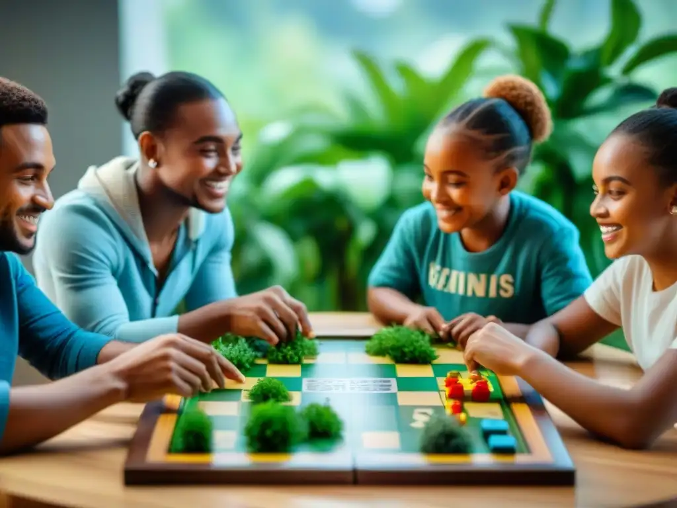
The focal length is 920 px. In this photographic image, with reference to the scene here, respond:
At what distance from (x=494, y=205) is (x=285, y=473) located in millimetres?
962

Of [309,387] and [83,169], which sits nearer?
[309,387]

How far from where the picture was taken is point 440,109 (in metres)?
3.26

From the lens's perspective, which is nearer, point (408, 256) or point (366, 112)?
point (408, 256)

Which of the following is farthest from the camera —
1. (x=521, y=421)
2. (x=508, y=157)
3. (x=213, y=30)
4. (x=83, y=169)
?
(x=213, y=30)

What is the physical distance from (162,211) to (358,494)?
1.02 m

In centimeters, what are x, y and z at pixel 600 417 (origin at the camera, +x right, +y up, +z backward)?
(41, -26, -145)

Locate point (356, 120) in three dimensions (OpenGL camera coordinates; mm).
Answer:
(66, 481, -3316)

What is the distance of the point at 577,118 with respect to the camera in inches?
123

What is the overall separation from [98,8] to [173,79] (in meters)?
1.01

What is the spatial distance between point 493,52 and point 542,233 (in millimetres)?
1749

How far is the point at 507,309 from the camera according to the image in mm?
2074

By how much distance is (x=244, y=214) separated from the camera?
3.19 m

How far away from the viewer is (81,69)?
2.91 meters

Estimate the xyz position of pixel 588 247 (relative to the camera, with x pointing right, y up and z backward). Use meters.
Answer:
(0.84, 0.02, -3.07)

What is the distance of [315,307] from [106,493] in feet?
6.69

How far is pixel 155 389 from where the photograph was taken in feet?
4.82

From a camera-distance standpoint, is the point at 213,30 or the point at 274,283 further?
the point at 213,30

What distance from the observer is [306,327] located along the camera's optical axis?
1829 millimetres

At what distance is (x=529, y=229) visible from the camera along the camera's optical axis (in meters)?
2.06

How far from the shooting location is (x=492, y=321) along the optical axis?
1.91 m

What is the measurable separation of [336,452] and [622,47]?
2.24 meters

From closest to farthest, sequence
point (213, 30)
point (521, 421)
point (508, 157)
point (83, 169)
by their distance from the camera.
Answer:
point (521, 421) → point (508, 157) → point (83, 169) → point (213, 30)
